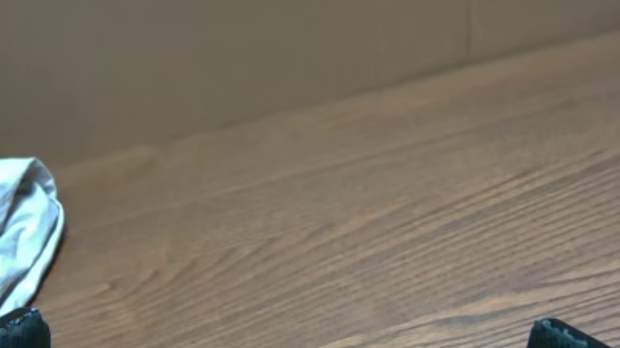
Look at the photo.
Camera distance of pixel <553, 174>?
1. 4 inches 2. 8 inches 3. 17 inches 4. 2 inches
3
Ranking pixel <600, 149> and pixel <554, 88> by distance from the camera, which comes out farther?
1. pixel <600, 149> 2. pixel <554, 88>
2
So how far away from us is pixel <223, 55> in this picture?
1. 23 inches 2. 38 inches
1
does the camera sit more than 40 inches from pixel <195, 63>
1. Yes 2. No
2
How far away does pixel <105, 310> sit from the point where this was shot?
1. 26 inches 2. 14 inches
2
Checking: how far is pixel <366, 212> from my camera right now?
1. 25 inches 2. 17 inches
2
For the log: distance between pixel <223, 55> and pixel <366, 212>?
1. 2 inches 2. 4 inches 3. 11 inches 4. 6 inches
3
